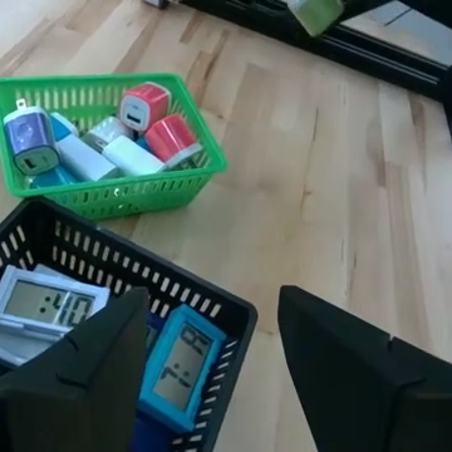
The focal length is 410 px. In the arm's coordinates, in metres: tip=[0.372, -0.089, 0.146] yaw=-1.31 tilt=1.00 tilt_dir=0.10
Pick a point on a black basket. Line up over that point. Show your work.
Black basket: at (45, 236)
Spot straight below the gripper: (130, 420)
Error right in the image ≈ -0.066 m
Error up in the image ≈ 0.101 m
Image right, in the arm's axes = (cos(yaw), sin(yaw)) = (cos(-1.31), sin(-1.31)) = (0.258, -0.966)
Image up, in the arm's axes = (-sin(yaw), cos(yaw)) = (0.966, 0.258)
Move = error right * image right + error up * image up = -0.066 * (0.258, -0.966) + 0.101 * (0.966, 0.258) = (0.081, 0.090) m
Goal = tip + move = (0.372, -0.089) + (0.081, 0.090) = (0.453, 0.001) m
Length of the move = sqrt(0.081^2 + 0.090^2) = 0.121 m
Lined up to begin with (within 0.02 m)? 0.121 >= 0.02, so no
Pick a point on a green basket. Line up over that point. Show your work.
Green basket: at (82, 96)
Spot straight below the gripper: (130, 420)
Error right in the image ≈ -0.062 m
Error up in the image ≈ 0.232 m
Image right, in the arm's axes = (cos(yaw), sin(yaw)) = (cos(-1.31), sin(-1.31)) = (0.258, -0.966)
Image up, in the arm's axes = (-sin(yaw), cos(yaw)) = (0.966, 0.258)
Move = error right * image right + error up * image up = -0.062 * (0.258, -0.966) + 0.232 * (0.966, 0.258) = (0.208, 0.120) m
Goal = tip + move = (0.372, -0.089) + (0.208, 0.120) = (0.580, 0.031) m
Length of the move = sqrt(0.208^2 + 0.120^2) = 0.240 m
Lined up to begin with (within 0.02 m)? 0.240 >= 0.02, so no
